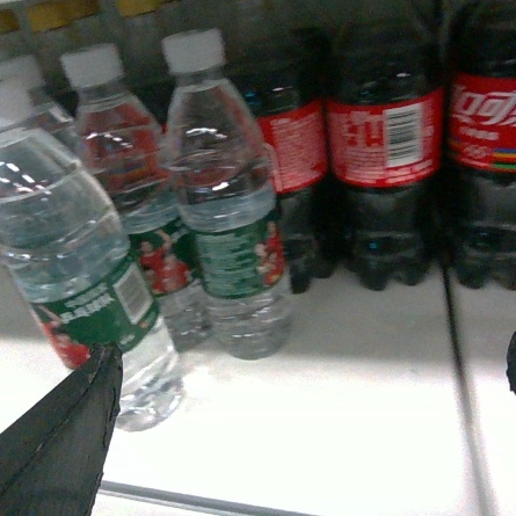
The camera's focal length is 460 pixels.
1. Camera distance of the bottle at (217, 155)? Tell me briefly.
Depth: 26.7 cm.
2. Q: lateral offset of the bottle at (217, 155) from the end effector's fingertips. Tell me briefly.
3.9 cm to the left, approximately.
